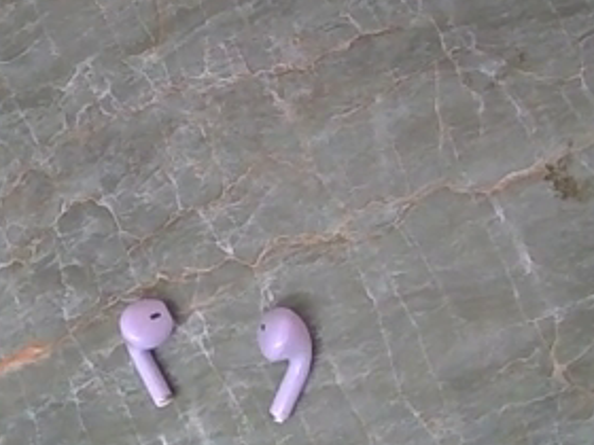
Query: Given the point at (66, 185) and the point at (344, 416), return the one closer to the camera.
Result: the point at (344, 416)
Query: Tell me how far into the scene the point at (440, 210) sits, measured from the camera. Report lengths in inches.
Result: around 9.4 in
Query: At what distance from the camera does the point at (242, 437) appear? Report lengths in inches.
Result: around 10.0 in
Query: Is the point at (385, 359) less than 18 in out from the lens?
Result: yes
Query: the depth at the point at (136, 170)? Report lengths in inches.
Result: around 10.8 in
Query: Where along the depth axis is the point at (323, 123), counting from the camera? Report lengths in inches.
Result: around 9.9 in
